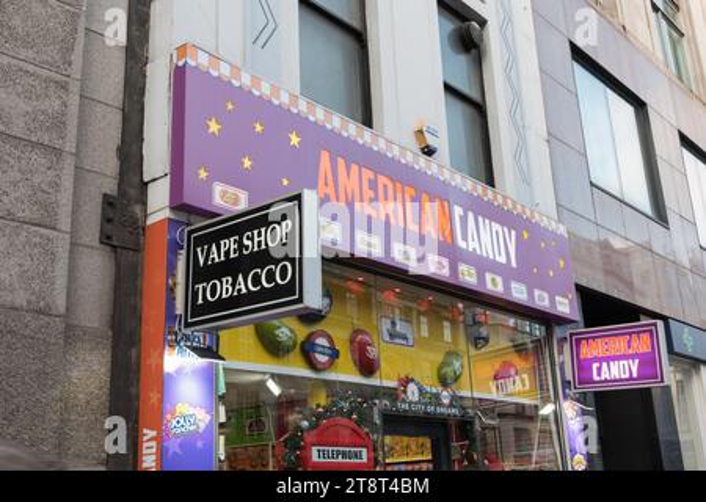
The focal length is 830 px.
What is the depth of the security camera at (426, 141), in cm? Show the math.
Edge pixels: (425, 125), (425, 156)
Physical size ≈ 31.6 cm
Size in pixels = 156 - 125 = 31 px
Distance = focal length · physical size / size in pixels = 830 · 31.6 / 31 = 846.1 cm
